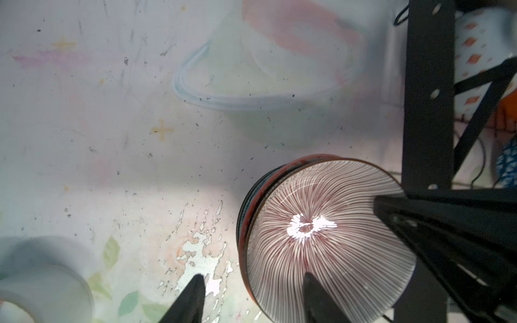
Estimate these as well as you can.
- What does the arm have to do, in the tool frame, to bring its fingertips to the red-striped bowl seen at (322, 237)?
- right 63 millimeters, down 28 millimeters and forward 57 millimeters
